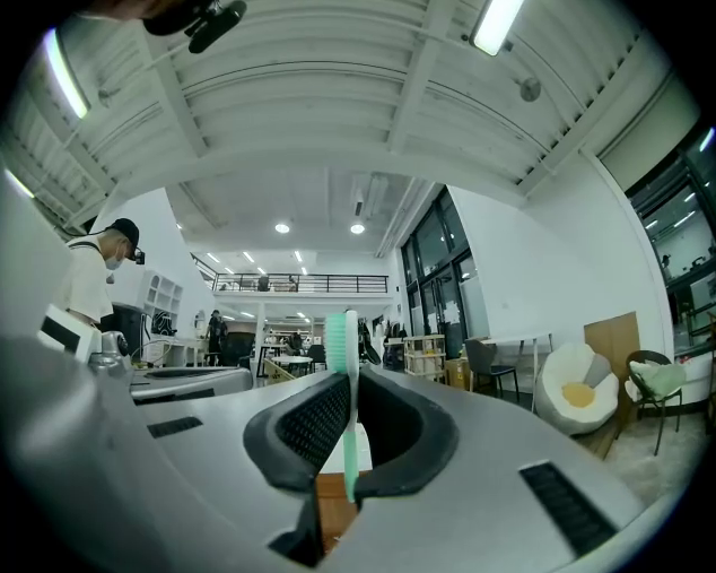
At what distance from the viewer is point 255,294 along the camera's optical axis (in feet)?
19.518

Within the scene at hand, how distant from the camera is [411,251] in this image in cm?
565.7

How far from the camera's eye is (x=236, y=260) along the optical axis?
21.958 feet

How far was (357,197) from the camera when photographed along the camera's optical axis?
454.8 centimetres

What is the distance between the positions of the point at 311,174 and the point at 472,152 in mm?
4579

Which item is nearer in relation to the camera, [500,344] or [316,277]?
[500,344]

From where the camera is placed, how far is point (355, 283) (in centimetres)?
682.5

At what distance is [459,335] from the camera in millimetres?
3391

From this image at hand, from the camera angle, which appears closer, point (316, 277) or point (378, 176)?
point (378, 176)

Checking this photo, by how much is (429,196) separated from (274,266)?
6.344 m

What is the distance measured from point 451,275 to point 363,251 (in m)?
4.211

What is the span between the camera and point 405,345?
291.8 centimetres

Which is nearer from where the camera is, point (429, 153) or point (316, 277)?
point (429, 153)

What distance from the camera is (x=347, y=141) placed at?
3.905ft

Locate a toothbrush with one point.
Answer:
[341,338]

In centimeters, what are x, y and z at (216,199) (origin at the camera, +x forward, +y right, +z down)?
(470.5, -512.6, -313.3)

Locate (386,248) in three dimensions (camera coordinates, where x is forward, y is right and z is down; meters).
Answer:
(6.640, 1.146, -1.530)

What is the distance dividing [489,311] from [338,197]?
528.8 cm
